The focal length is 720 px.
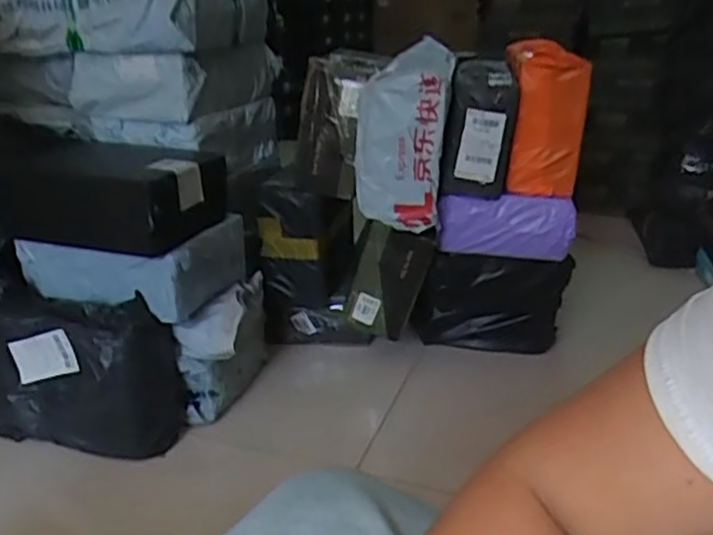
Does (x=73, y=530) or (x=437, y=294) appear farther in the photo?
(x=437, y=294)

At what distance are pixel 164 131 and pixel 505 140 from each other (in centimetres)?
64.8

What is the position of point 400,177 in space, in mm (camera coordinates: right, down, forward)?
(82, -168, 1338)

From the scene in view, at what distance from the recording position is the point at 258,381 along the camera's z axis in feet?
4.878

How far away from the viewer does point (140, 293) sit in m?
1.207

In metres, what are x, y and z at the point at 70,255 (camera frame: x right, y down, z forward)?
(-0.486, -0.021, 1.220)

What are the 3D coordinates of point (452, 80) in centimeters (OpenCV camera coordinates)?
(17.7, -34.4, 132.1)

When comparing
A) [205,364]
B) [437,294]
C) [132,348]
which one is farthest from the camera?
[437,294]

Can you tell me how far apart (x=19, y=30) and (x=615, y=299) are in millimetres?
1587

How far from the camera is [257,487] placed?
4.334 ft

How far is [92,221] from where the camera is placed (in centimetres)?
115.1

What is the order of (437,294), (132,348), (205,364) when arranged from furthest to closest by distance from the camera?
1. (437,294)
2. (205,364)
3. (132,348)

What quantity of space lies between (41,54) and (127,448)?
80.3 centimetres

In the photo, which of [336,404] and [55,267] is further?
[336,404]

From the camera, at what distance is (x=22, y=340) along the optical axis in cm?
122.6

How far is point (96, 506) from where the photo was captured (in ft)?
3.946

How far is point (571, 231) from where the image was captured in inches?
54.97

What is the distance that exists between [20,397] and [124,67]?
24.86 inches

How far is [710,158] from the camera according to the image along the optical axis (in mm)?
2072

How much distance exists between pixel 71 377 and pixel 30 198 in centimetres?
30.3

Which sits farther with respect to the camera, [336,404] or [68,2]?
[336,404]

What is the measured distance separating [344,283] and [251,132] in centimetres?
40.3

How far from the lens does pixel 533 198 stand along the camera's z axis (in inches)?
54.79
